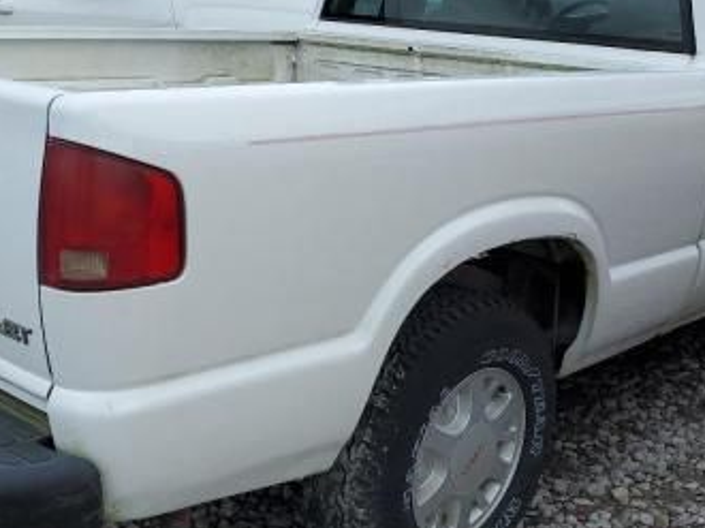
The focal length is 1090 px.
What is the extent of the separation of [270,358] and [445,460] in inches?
29.4

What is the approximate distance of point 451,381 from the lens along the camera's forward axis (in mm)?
2516

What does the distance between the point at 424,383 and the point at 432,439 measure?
0.22 metres

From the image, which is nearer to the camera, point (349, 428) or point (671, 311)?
point (349, 428)

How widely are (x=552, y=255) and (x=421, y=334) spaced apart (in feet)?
2.14

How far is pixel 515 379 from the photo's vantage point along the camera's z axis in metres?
2.77

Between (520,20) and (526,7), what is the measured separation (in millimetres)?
46

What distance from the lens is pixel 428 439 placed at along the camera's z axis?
8.50 feet

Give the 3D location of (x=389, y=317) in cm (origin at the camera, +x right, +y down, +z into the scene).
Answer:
(8, 11, 227)

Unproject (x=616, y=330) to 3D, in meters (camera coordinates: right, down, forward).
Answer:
(0.76, 0.19, 3.14)

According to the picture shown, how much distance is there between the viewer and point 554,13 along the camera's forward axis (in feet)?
11.8

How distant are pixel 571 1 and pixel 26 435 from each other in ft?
7.74

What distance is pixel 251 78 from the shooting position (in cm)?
423

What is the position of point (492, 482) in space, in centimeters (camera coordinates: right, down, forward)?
(36, 56, 282)

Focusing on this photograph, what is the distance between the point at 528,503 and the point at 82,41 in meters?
2.06

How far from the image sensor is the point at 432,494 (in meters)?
2.64

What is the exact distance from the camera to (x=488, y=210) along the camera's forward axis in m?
2.48

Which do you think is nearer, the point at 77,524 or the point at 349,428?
the point at 77,524

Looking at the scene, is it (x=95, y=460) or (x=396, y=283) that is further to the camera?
(x=396, y=283)

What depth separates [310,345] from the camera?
215cm

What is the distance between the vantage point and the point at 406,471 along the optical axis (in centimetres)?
246

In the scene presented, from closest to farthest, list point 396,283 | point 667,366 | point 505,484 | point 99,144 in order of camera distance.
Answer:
point 99,144 < point 396,283 < point 505,484 < point 667,366

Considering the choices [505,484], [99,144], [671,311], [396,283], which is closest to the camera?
[99,144]
